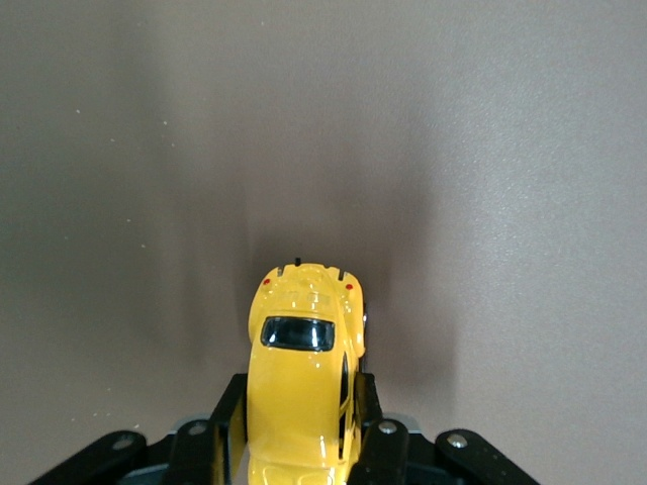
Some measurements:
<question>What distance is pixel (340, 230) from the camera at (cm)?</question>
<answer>16 centimetres.</answer>
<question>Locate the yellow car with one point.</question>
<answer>(300, 389)</answer>
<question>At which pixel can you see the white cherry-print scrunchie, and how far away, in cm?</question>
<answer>Not visible.</answer>
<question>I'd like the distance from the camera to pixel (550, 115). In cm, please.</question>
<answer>14 centimetres.</answer>
